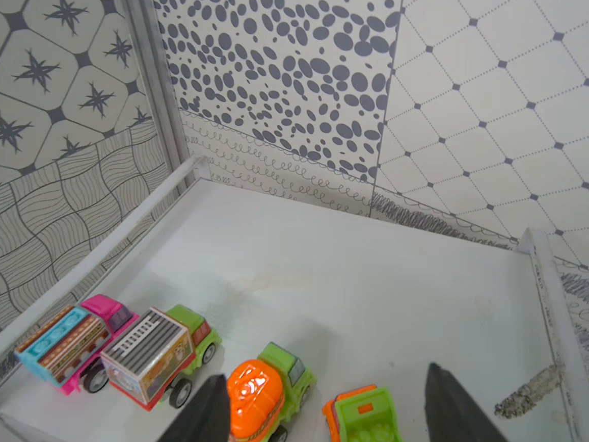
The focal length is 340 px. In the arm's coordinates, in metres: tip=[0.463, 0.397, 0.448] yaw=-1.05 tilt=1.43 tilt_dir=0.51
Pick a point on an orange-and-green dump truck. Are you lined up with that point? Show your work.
Orange-and-green dump truck: pixel (369, 441)
Where the gripper would land if it went straight down: below the image
Error right in the image ≈ 0.022 m
Error up in the image ≈ 0.014 m
Image right, in the arm's axes = (cos(yaw), sin(yaw)) = (cos(-1.05), sin(-1.05)) = (0.498, -0.867)
Image up, in the arm's axes = (-sin(yaw), cos(yaw)) = (0.867, 0.498)
Move = error right × image right + error up × image up = 0.022 × (0.498, -0.867) + 0.014 × (0.867, 0.498) = (0.023, -0.012) m
New position = tip + move = (0.463, 0.397) + (0.023, -0.012) = (0.486, 0.385) m
Distance to move = √(0.023² + (-0.012)²) = 0.026 m
Lined up (within 0.02 m)? 0.026 ≥ 0.02, so no
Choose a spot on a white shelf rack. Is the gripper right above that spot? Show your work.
White shelf rack: pixel (343, 278)
Where the gripper would land if it went straight down: below the image
Error right in the image ≈ 0.016 m
Error up in the image ≈ 0.118 m
Image right, in the arm's axes = (cos(yaw), sin(yaw)) = (cos(-1.05), sin(-1.05)) = (0.498, -0.867)
Image up, in the arm's axes = (-sin(yaw), cos(yaw)) = (0.867, 0.498)
Move = error right × image right + error up × image up = 0.016 × (0.498, -0.867) + 0.118 × (0.867, 0.498) = (0.110, 0.045) m
New position = tip + move = (0.463, 0.397) + (0.110, 0.045) = (0.573, 0.442) m
Distance to move = √(0.110² + 0.045²) = 0.119 m
Lined up (within 0.02 m)? 0.119 ≥ 0.02, so no
